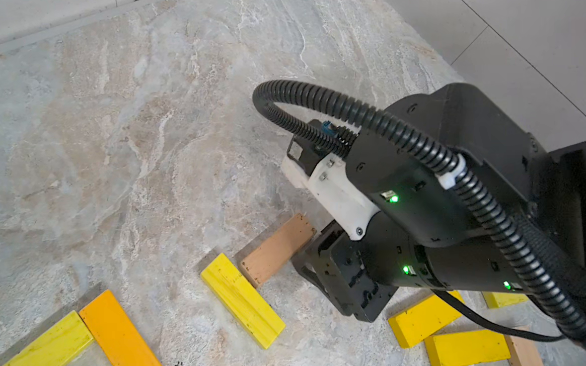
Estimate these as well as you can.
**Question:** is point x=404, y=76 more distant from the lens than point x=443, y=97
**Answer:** Yes.

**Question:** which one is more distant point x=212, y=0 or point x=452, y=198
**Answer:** point x=212, y=0

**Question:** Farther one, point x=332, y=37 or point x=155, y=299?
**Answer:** point x=332, y=37

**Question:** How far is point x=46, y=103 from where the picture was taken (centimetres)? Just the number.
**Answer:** 33.1

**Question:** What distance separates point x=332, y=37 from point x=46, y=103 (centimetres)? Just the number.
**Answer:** 39.7

